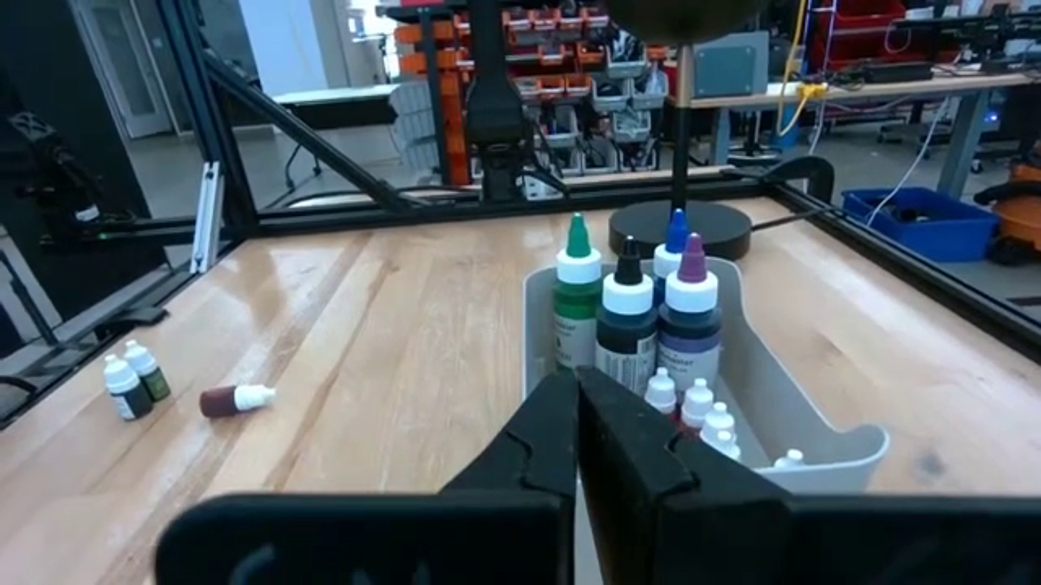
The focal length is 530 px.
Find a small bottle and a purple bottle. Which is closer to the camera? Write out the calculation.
Small bottle: pixel (139, 356), depth ≈ 37.7 cm
Purple bottle: pixel (688, 311), depth ≈ 28.2 cm
Compare the depths: 28.2 < 37.7
Closer: purple bottle
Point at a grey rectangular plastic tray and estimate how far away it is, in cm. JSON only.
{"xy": [783, 424], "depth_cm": 27.0}
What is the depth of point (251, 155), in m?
3.808
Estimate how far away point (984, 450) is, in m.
0.286
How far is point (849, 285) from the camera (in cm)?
46.6
